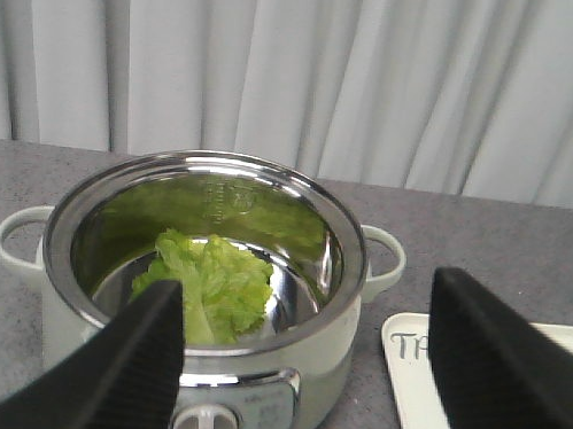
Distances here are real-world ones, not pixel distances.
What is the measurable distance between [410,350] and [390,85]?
1.166ft

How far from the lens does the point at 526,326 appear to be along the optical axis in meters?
0.095

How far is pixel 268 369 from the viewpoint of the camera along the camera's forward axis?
35.9 centimetres

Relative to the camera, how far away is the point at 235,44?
701 millimetres

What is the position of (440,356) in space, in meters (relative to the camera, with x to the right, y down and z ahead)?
(0.031, 0.028, 0.116)

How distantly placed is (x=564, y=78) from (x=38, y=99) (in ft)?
2.179

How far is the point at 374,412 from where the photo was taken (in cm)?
48.5

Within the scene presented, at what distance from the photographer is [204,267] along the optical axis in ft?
1.623

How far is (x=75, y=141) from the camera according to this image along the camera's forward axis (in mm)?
759

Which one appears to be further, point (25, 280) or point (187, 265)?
point (187, 265)

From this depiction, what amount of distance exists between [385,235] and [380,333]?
0.125 metres

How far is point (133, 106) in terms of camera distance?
724 millimetres

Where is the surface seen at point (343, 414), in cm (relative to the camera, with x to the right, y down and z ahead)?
(4.7, 16.2, 47.9)

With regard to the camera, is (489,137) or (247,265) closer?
(247,265)

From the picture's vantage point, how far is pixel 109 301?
1.550ft

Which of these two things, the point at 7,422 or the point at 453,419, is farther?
the point at 453,419

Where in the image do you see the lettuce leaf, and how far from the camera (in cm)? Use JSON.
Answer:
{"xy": [216, 287], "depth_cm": 47.2}

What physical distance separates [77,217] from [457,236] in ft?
1.554
